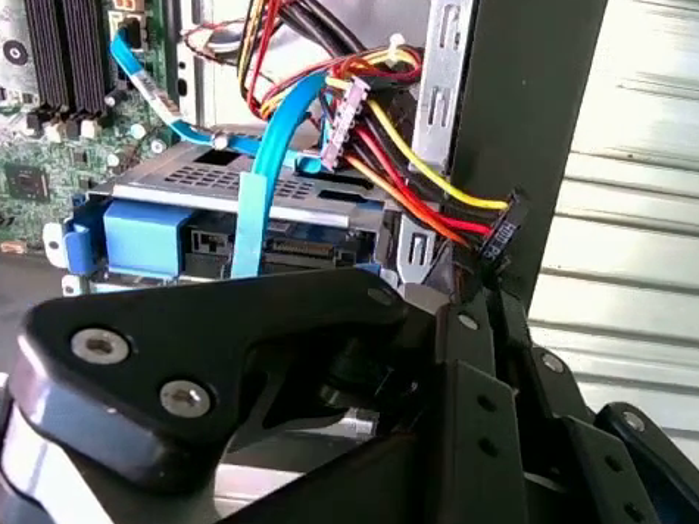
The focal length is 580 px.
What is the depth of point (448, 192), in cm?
18.2
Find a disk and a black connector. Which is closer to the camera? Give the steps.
Disk: at (164, 234), depth ~ 21.4 cm
Black connector: at (498, 234), depth ~ 16.1 cm
Comparison: 16.1 < 21.4
Closer to the camera: black connector
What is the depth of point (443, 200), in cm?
18.6
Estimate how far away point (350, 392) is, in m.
0.112
